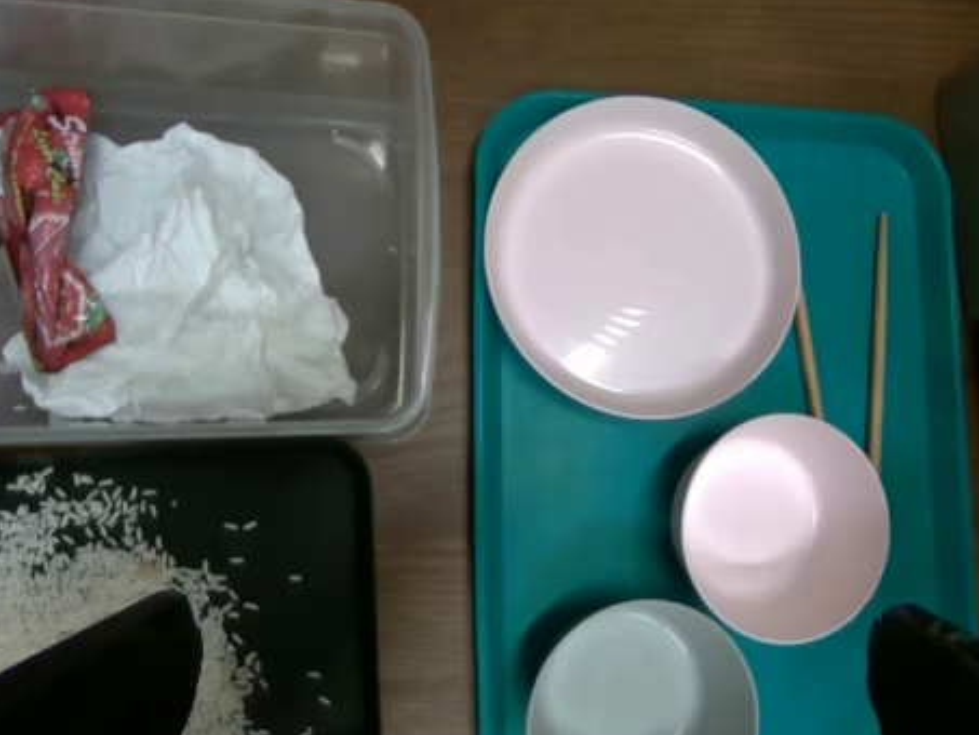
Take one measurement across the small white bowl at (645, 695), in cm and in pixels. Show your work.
True span ~ 11.4 cm
Edge pixels: (537, 685), (753, 685)
Span in pixels = 753 - 537 = 216 px
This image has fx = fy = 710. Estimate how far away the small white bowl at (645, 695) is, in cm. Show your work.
Distance = focal length * true span / span in pixels = 710 * 11.4 / 216 = 37.5 cm
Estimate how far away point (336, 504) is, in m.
0.373
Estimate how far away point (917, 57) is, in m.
0.472
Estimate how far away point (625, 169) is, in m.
0.416
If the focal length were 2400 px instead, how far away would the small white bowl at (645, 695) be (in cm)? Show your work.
Distance = focal length * true span / span in pixels = 2400 * 11.4 / 216 = 126.7 cm
